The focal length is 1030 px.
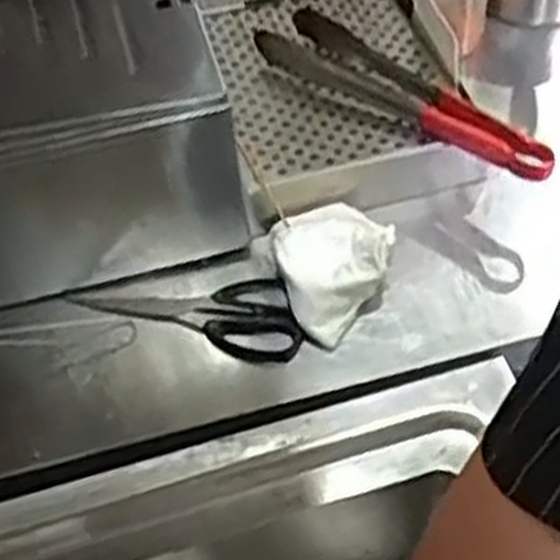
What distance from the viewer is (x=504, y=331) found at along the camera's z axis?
2.592 ft

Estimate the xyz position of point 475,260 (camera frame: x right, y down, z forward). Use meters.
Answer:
(0.161, -0.016, 0.840)

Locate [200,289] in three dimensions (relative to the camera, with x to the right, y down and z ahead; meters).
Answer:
(-0.062, 0.008, 0.827)

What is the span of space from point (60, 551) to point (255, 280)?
258mm

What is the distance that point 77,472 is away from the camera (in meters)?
0.737

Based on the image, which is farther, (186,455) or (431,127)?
(431,127)

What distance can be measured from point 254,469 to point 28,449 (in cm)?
15.8

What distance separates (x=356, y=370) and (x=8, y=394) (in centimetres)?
25.1

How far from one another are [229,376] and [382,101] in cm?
28.1

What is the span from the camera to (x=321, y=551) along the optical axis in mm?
766

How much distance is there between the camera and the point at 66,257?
0.798 metres

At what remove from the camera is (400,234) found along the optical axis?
33.70 inches

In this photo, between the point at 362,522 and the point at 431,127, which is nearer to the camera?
the point at 362,522

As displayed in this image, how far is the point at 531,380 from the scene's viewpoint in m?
0.375

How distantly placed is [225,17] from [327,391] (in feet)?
1.332

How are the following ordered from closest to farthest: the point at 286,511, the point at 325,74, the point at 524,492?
the point at 524,492, the point at 286,511, the point at 325,74

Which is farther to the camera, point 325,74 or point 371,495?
point 325,74

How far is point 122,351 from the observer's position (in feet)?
2.607

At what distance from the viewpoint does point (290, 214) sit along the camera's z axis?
85.6 cm

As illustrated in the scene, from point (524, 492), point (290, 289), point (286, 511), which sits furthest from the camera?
point (290, 289)

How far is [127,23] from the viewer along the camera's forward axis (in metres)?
0.759

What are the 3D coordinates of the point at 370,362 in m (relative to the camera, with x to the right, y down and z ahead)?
(0.068, 0.063, 0.774)

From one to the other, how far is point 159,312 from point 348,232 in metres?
0.162
